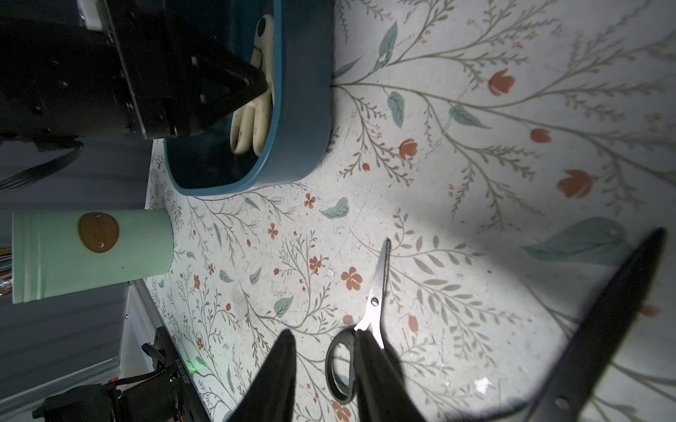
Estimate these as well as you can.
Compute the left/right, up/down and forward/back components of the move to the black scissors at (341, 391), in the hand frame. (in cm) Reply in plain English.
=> 1.0 centimeters to the right, 11.0 centimeters down and 4.0 centimeters forward to reach the black scissors at (341, 391).
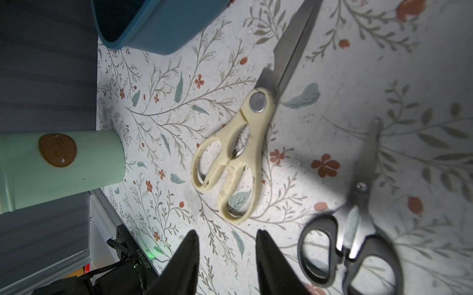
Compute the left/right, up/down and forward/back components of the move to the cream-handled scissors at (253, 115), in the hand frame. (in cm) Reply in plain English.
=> 1.9 centimeters to the right, 4.7 centimeters up and 7.1 centimeters forward to reach the cream-handled scissors at (253, 115).
